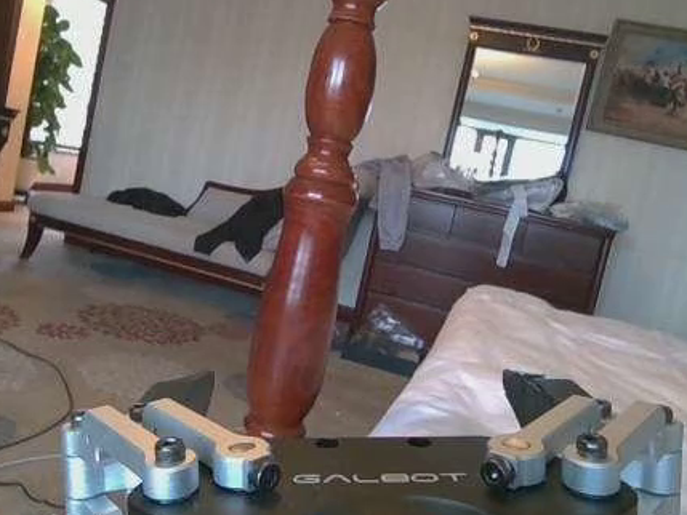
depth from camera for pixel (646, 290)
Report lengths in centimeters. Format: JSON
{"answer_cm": 347}

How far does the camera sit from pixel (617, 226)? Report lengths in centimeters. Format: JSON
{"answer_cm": 306}

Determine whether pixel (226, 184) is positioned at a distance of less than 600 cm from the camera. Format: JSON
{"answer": true}

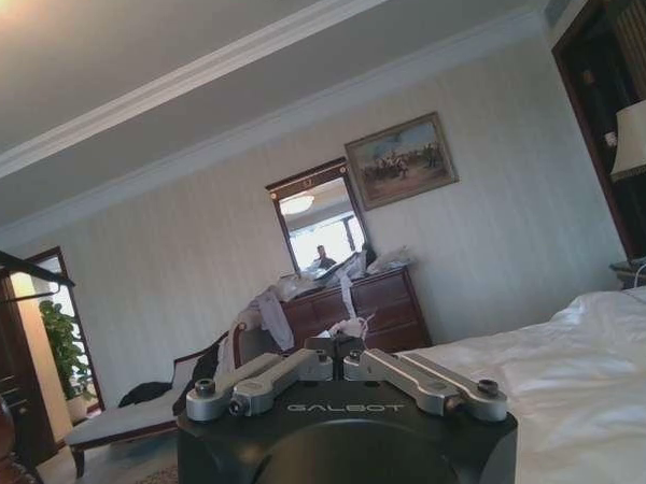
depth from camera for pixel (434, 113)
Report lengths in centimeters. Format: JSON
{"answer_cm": 351}

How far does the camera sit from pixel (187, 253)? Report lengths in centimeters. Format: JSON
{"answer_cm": 397}

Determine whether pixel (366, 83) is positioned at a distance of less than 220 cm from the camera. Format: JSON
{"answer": false}

